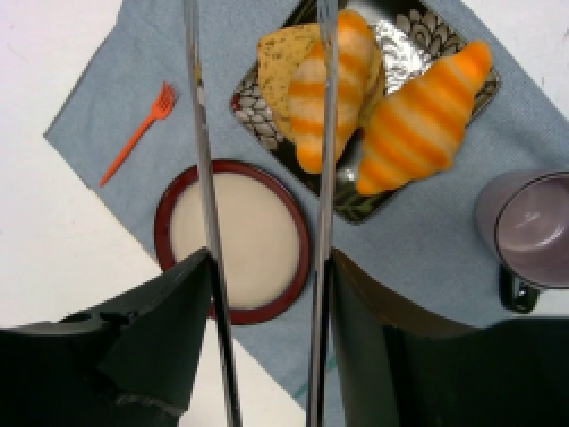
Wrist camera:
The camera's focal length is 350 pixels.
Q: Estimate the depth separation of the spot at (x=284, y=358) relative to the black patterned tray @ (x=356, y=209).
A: roughly 8 centimeters
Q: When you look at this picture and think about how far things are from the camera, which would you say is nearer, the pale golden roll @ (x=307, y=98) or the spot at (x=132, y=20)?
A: the pale golden roll @ (x=307, y=98)
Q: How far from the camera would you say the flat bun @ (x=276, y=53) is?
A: roughly 31 centimeters
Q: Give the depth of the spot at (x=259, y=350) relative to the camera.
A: roughly 45 centimeters
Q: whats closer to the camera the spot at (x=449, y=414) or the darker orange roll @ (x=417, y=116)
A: the spot at (x=449, y=414)
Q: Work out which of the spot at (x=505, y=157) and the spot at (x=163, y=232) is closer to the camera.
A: the spot at (x=505, y=157)
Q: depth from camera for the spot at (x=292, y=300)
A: roughly 40 centimeters
